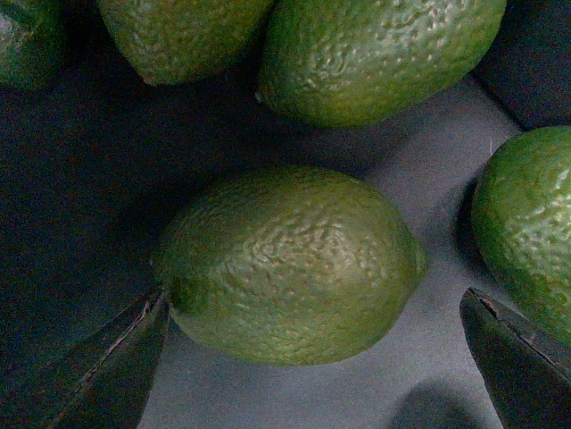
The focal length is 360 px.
gripper to the chosen avocado move?? left right up down fwd back
Answer in centimeters. Answer: 0.7 centimeters left, then 1.3 centimeters up, then 0.1 centimeters back
